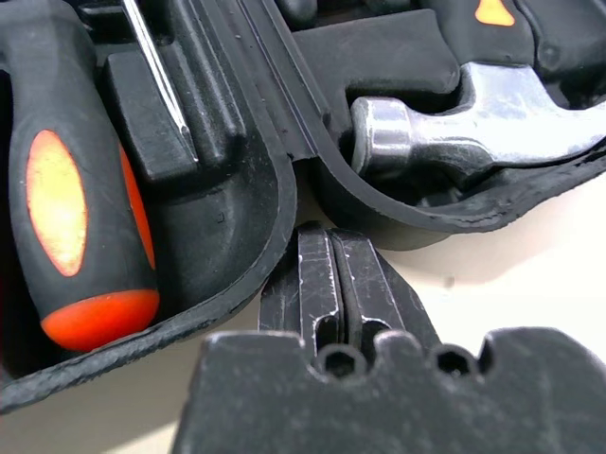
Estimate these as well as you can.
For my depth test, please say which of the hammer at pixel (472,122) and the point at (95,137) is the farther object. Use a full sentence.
Of the hammer at pixel (472,122) and the point at (95,137), the one sitting further away is the hammer at pixel (472,122).
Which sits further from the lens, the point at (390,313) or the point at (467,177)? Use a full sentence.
Of the point at (467,177) and the point at (390,313), the one farther from the camera is the point at (467,177).
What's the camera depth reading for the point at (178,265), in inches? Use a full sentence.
The camera depth at the point at (178,265) is 4.4 in.
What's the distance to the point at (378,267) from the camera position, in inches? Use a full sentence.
In camera coordinates, the point at (378,267) has a depth of 3.0 in.
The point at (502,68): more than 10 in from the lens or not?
No.
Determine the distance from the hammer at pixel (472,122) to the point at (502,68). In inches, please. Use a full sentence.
The actual distance between the hammer at pixel (472,122) and the point at (502,68) is close to 1.1 in.
